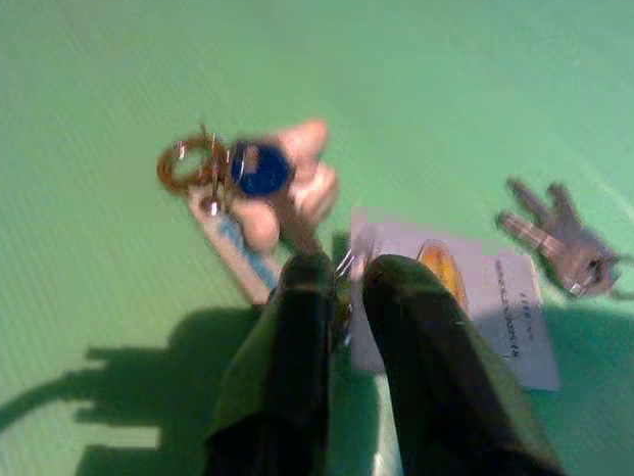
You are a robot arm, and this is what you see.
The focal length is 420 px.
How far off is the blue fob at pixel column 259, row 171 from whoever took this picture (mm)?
It's about 130 millimeters away.
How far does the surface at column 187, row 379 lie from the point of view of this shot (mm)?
Close to 121 millimeters.
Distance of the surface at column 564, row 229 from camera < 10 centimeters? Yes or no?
no
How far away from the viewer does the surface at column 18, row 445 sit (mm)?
About 111 millimeters from the camera.
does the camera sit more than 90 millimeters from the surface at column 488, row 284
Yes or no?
yes
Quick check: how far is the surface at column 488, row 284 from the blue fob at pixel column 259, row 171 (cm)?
Approximately 8.4 centimeters.
